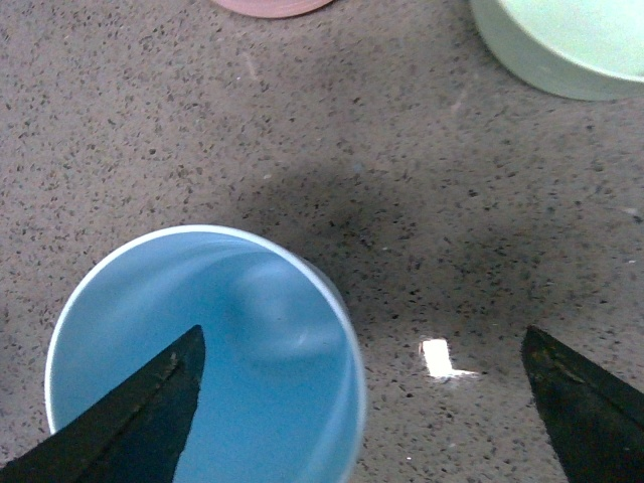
(1) Which one is farther, camera-wise: point <7, 375> or point <441, 152>?
Solution: point <7, 375>
(2) Which one is farther, camera-wise: point <27, 414> or point <469, 97>?
Solution: point <27, 414>
(3) I'd like to know the distance between point <148, 127> and point <566, 126>. Roughly is fine.
Solution: approximately 7 inches
(4) Looking at this photo, what's the depth of point <566, 126>? Roughly is fine.
Solution: approximately 6 inches
(5) Tell me the distance from the viewpoint to point <373, 75>. Roughly is fine.
Solution: approximately 7 inches
(6) Please report the distance between the lens and point <148, 127>. Roughly is fine.
Solution: approximately 7 inches
